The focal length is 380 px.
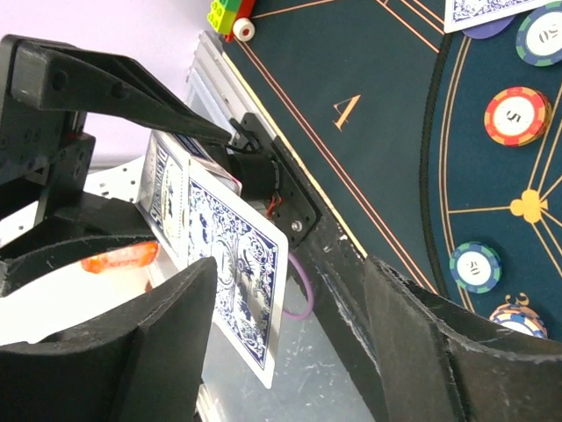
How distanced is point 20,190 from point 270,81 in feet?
1.230

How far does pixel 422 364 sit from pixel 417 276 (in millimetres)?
298

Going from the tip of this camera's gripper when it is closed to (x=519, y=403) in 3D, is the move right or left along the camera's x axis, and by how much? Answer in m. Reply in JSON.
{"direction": "right", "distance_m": 0.031}

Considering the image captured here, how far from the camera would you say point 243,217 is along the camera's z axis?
0.141 metres

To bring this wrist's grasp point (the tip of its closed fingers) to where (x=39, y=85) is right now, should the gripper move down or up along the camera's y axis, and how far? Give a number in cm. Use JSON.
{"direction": "up", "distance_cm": 7.5}

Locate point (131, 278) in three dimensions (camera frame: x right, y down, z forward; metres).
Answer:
(-0.374, 0.168, 0.960)

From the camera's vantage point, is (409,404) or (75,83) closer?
(409,404)

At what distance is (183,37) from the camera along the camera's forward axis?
63.0cm

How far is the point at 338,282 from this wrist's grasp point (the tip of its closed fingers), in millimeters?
306

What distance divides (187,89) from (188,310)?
0.654 metres

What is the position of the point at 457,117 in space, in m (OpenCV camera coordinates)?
(0.146, -0.078, 0.312)

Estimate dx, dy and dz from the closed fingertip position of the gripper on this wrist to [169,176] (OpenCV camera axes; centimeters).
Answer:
(-6.1, -4.7, 5.6)

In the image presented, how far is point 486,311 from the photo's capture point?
0.305m

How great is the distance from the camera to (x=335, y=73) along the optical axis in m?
0.416

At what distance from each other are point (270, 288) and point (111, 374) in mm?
73

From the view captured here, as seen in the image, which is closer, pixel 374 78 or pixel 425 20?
pixel 425 20

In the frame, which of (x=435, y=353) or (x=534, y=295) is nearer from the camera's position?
(x=435, y=353)

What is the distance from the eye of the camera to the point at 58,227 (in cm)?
20.6

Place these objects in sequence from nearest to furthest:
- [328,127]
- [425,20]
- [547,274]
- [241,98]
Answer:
1. [547,274]
2. [425,20]
3. [328,127]
4. [241,98]

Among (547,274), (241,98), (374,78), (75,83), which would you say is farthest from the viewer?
(241,98)

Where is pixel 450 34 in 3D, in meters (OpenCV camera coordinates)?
(0.140, -0.145, 0.310)

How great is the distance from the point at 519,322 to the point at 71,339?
29.6 cm

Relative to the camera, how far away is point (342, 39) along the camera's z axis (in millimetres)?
404

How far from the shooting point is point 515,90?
0.260 m

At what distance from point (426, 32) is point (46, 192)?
1.035ft

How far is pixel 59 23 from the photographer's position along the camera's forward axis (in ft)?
1.729

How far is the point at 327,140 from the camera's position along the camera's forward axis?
437mm
